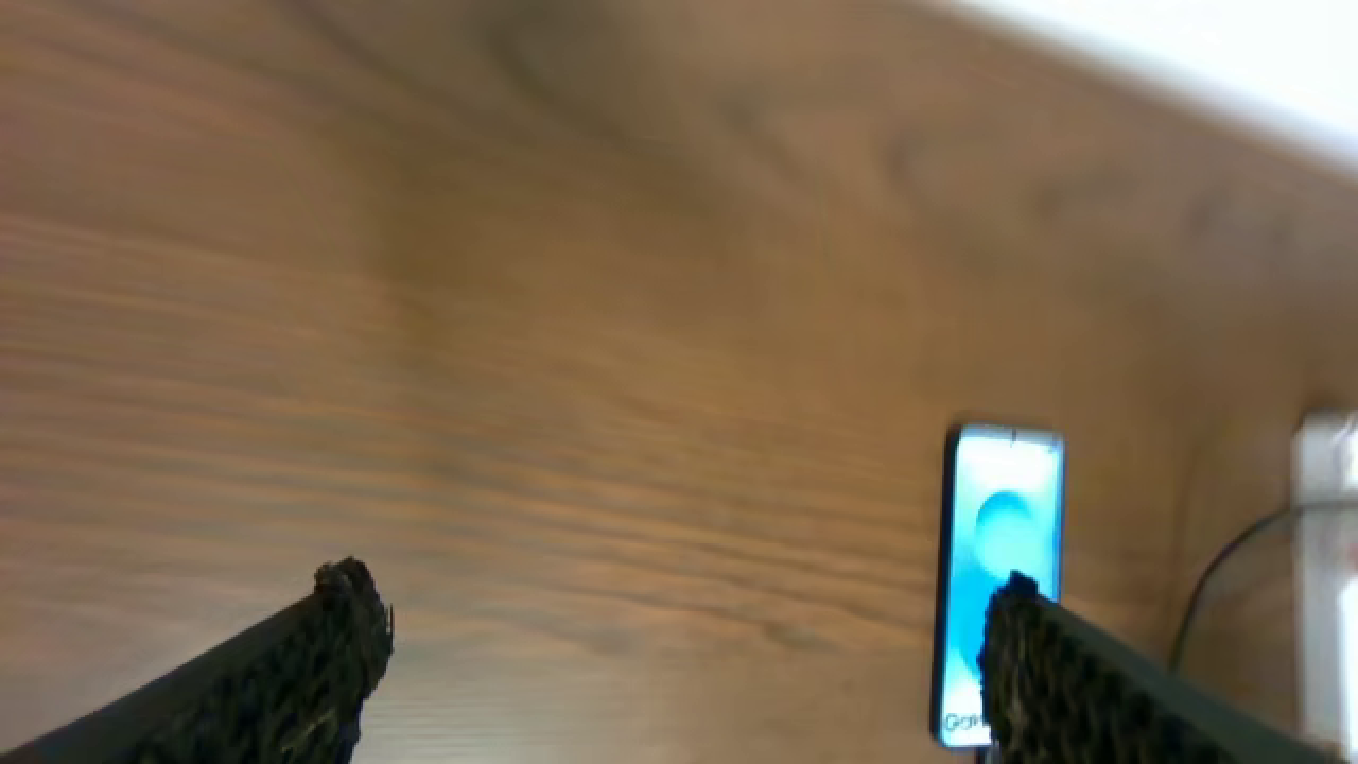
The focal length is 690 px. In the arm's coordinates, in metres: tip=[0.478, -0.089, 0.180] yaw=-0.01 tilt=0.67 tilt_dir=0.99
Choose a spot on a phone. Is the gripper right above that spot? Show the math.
Phone: at (1006, 459)
Spot straight below the gripper: (489, 511)
Offset right in the image: about 0.261 m
Offset up in the image: about 0.021 m
Image right, in the arm's axes = (cos(yaw), sin(yaw)) = (cos(-0.01), sin(-0.01)) = (1.000, -0.010)
Image up, in the arm's axes = (-sin(yaw), cos(yaw)) = (0.010, 1.000)
Move = offset right * image right + offset up * image up = 0.261 * (1.000, -0.010) + 0.021 * (0.010, 1.000) = (0.261, 0.018) m
Target = tip + move = (0.478, -0.089) + (0.261, 0.018) = (0.739, -0.071) m
Distance to move = sqrt(0.261^2 + 0.018^2) = 0.262 m
Lined up (within 0.02 m)? 0.262 >= 0.02, so no
